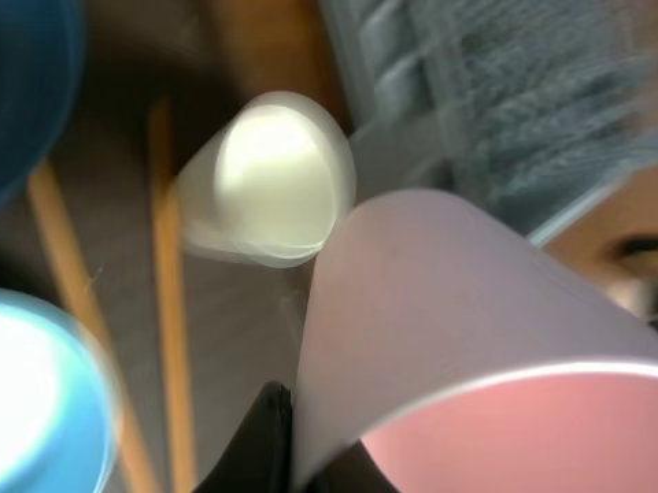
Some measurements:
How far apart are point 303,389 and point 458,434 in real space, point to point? That's roughly 0.062 metres.
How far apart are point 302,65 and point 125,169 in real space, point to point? That's roughly 0.164 metres.
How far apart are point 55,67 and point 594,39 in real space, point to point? That's roughly 0.668 metres.
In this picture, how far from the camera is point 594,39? The camera is 0.618 metres from point 594,39.
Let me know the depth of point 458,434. Estimated at 0.123 metres.
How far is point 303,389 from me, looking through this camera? I'd say 0.082 metres.
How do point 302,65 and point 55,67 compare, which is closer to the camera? The closer one is point 55,67.
